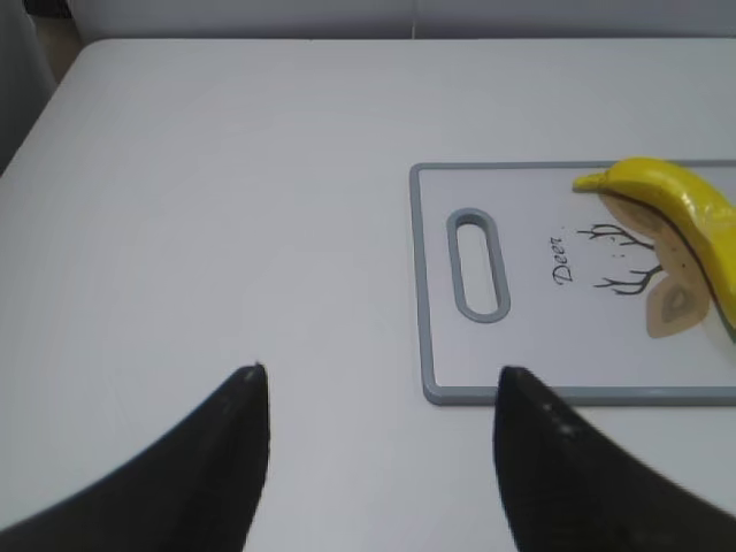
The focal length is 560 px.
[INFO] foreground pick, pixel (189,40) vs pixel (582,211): Pixel (582,211)
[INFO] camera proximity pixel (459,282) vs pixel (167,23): Pixel (459,282)
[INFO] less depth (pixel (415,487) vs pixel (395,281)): Pixel (415,487)
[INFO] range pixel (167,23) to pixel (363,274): 0.432 m
